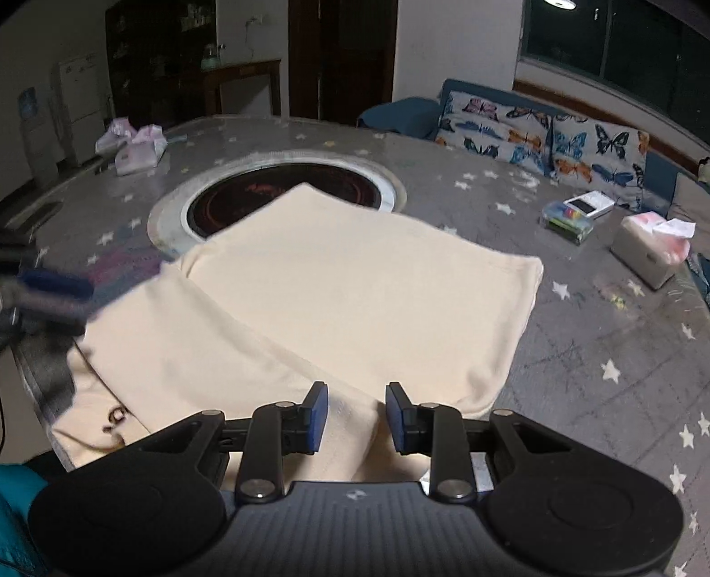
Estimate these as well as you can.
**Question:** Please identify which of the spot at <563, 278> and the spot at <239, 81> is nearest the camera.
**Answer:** The spot at <563, 278>.

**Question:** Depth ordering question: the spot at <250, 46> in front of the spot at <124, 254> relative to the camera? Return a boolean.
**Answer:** False

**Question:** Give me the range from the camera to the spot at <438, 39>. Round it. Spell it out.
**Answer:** One hundred sixty-four centimetres.

